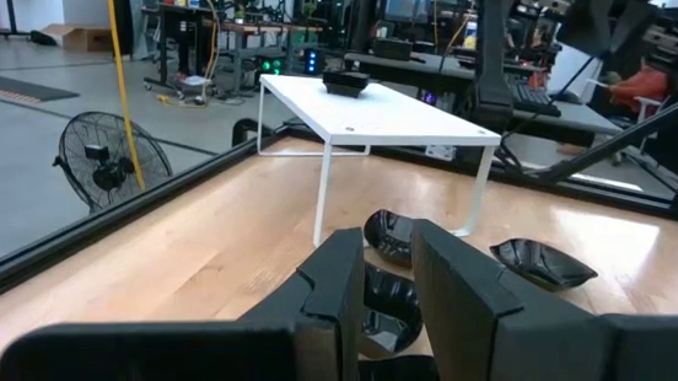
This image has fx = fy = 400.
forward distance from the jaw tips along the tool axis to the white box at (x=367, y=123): 326 millimetres
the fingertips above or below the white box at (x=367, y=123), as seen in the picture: below
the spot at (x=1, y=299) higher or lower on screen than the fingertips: lower
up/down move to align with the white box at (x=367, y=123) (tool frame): down by 51 millimetres
